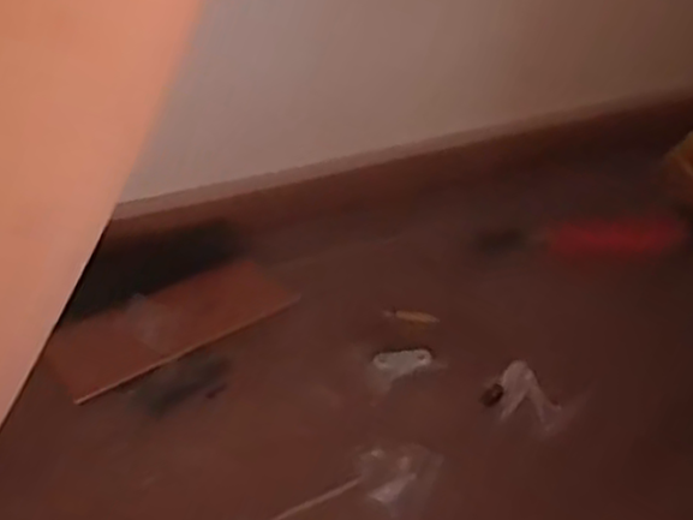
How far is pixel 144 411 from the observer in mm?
570

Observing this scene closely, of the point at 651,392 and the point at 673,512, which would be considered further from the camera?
the point at 651,392

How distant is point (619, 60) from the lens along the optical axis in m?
0.798

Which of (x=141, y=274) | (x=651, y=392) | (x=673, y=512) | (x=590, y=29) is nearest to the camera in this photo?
(x=673, y=512)

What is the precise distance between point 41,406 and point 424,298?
0.930ft

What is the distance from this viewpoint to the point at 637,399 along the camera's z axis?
59.1cm

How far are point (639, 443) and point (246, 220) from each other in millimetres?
339

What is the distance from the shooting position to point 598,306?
2.154 feet

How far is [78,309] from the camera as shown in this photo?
2.022ft

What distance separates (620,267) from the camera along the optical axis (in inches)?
27.43

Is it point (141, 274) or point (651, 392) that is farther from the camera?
point (141, 274)

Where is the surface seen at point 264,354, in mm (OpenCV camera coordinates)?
(-58, 66, 618)

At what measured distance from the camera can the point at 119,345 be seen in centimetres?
60.1

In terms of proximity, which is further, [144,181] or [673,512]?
[144,181]

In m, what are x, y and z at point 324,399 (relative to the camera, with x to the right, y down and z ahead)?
(-0.015, 0.092, 0.591)

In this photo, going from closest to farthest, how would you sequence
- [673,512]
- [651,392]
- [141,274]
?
[673,512] < [651,392] < [141,274]

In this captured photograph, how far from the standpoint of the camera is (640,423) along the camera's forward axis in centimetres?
58.0

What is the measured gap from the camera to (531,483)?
0.558 meters

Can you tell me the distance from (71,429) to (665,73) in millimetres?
588

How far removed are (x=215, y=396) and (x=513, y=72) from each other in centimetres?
39.7

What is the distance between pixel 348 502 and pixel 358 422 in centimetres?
6.0

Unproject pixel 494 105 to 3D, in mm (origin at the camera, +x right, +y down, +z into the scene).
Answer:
(130, -138, 798)

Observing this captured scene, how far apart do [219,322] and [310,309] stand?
0.067 m
